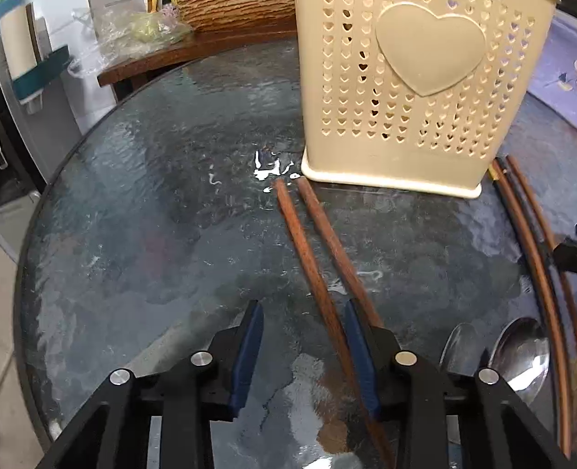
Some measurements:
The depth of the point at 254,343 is 10.0 cm.
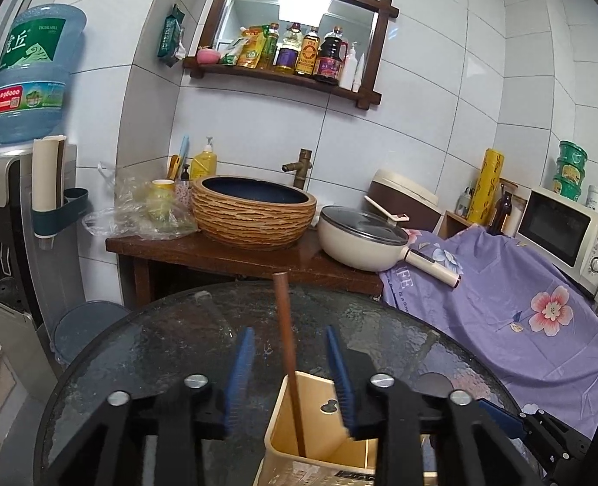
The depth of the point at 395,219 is 78.6 cm.
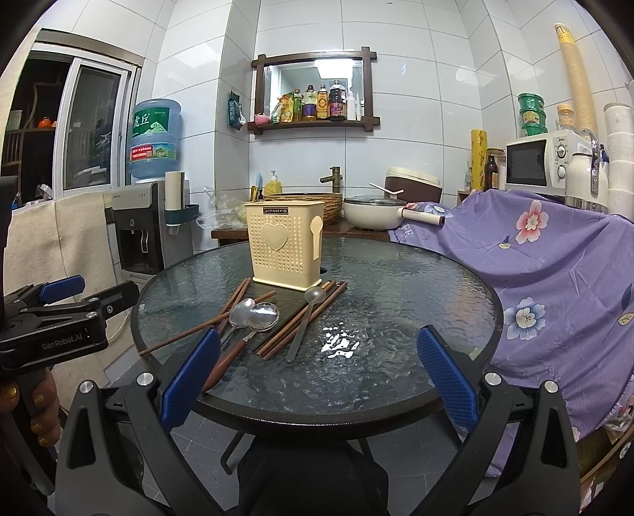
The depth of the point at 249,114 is 131.0 cm.
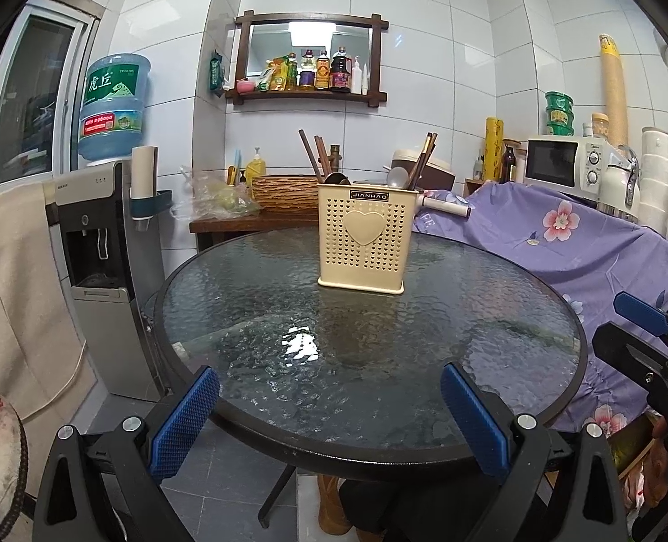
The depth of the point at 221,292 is 39.8 cm.
